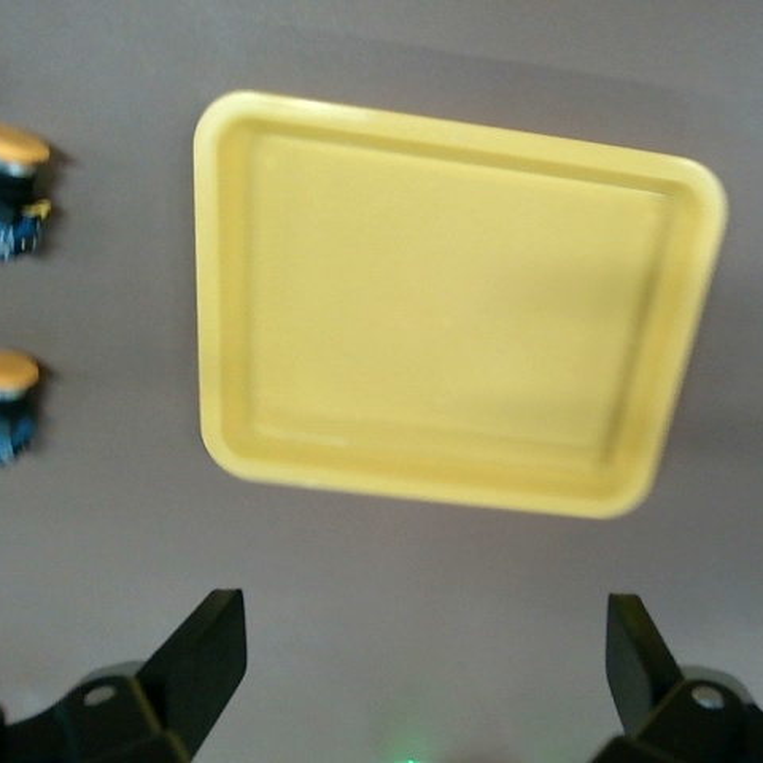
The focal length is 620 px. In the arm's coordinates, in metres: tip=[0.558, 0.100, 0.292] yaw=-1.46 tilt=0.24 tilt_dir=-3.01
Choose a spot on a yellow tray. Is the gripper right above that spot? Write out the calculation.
Yellow tray: pixel (450, 309)
Spot straight below the gripper: (452, 322)
Gap right in the picture: about -0.001 m
Gap up in the picture: about 0.009 m
Picture right, in the arm's axes = (cos(yaw), sin(yaw)) = (cos(-1.46), sin(-1.46)) = (0.111, -0.994)
Picture up, in the arm's axes = (-sin(yaw), cos(yaw)) = (0.994, 0.111)
Move = gap right * picture right + gap up * picture up = -0.001 * (0.111, -0.994) + 0.009 * (0.994, 0.111) = (0.009, 0.002) m
New position = tip + move = (0.558, 0.100) + (0.009, 0.002) = (0.567, 0.102) m
Length of the move = sqrt(0.009^2 + 0.002^2) = 0.009 m
Lined up (within 0.02 m)? 0.009 < 0.02, so yes
